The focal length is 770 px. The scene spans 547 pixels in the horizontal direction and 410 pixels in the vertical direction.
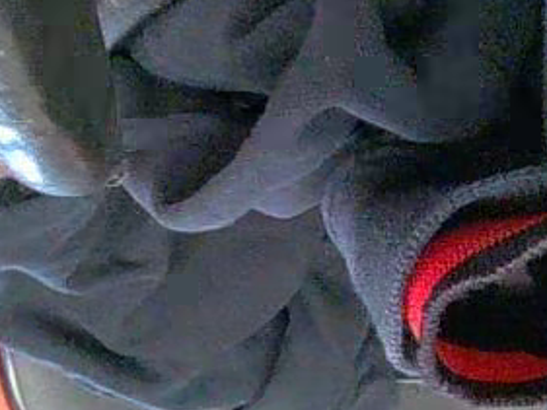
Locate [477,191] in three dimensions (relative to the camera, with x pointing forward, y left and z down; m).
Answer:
(0.106, -0.028, -0.002)

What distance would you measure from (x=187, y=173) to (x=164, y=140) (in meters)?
0.01

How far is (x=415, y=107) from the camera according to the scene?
0.489ft

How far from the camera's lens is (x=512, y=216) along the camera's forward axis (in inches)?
4.13

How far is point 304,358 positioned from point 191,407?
0.06m

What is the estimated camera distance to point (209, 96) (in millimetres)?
197

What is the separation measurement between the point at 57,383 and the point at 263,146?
11.11 inches

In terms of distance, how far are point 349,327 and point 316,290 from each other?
0.03 meters

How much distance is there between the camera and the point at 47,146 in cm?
8.2

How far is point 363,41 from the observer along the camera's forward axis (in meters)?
0.15

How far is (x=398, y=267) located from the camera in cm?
11.2

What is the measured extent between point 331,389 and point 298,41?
0.23m

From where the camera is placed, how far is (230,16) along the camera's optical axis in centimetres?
17.1

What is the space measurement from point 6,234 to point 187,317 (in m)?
0.09

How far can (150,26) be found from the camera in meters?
0.19

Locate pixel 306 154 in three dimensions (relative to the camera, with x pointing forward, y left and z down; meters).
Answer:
(0.160, -0.007, -0.010)

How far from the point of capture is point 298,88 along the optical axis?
5.98 inches

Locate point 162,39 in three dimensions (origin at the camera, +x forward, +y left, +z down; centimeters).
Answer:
(18.8, 2.7, -4.0)
